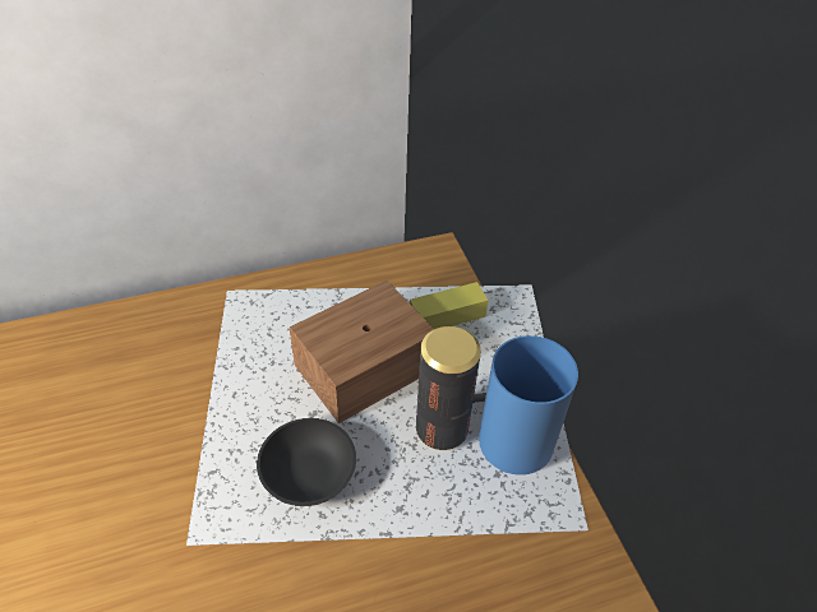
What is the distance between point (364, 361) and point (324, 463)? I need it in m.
Roughly 0.105 m
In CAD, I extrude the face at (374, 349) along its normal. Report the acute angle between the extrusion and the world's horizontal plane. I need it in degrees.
Roughly 90°
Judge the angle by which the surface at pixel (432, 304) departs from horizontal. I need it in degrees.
Roughly 0°
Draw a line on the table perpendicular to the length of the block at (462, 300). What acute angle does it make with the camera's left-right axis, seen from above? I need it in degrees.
Roughly 68°
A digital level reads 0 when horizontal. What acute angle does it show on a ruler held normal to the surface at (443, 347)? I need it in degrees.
Roughly 90°
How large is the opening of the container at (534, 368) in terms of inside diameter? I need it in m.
Roughly 0.072 m
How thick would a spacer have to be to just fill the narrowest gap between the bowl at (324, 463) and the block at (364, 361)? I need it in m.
Roughly 0.017 m
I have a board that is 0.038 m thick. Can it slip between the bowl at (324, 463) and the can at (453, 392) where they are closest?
Yes
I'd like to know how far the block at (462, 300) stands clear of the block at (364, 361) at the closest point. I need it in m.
Roughly 0.015 m
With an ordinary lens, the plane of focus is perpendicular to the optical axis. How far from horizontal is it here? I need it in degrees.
Roughly 42°
